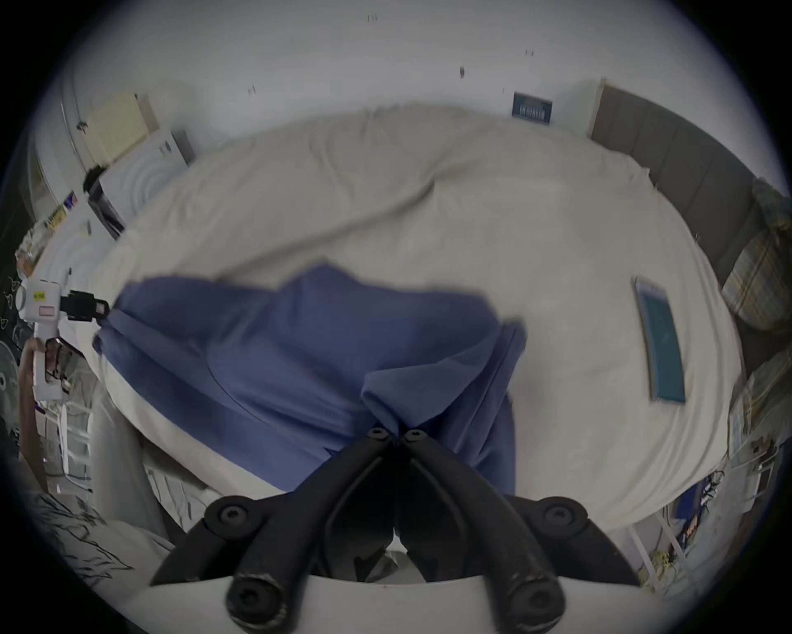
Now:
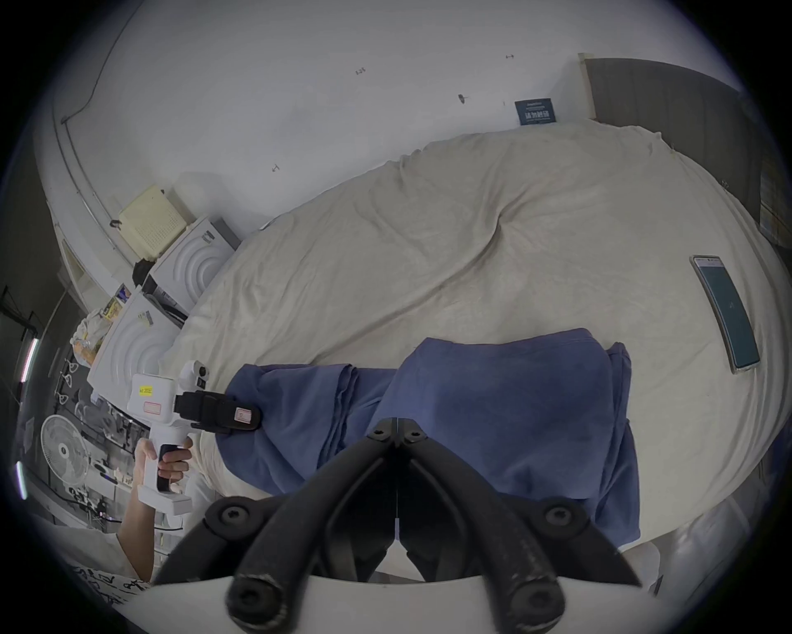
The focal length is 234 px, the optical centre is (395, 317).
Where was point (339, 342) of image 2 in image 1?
[242, 263]
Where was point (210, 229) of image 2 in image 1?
[169, 140]
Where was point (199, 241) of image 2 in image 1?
[155, 151]
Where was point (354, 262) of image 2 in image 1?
[284, 191]
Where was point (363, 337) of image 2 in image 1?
[264, 261]
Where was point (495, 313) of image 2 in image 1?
[396, 262]
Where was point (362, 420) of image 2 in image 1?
[235, 339]
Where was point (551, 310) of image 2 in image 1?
[456, 272]
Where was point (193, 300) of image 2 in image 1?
[133, 212]
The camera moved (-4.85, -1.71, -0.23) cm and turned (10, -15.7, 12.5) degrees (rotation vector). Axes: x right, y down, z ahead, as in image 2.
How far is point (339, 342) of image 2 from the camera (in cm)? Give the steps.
In image 1: (242, 263)
Lens distortion: too large to triangulate
Depth: about 29.8 cm
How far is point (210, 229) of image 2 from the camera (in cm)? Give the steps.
In image 1: (169, 140)
Lens distortion: too large to triangulate
Depth: about 113.5 cm
